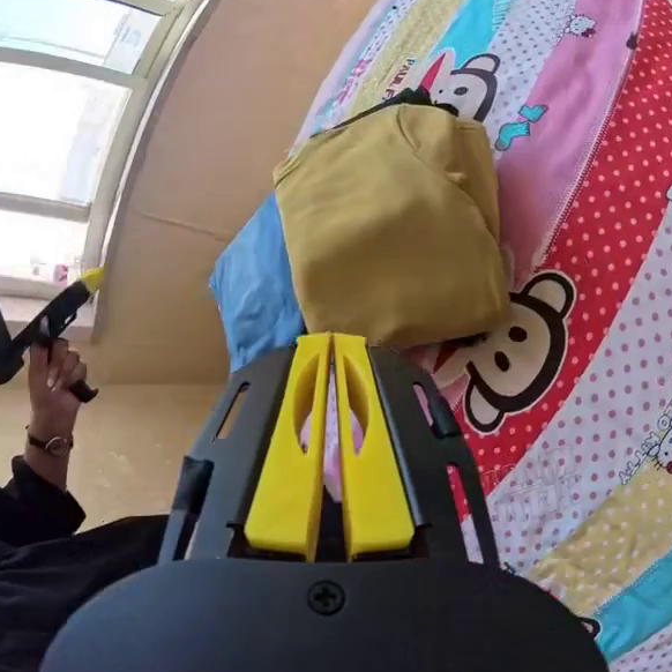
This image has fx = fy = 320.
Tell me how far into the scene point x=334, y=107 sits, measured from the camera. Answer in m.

0.395

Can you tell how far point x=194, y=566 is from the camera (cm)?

4.5

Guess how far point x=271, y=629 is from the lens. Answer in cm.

3.7

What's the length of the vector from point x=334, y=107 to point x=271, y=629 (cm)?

51.6

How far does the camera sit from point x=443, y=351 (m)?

0.260

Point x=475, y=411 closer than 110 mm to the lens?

No.

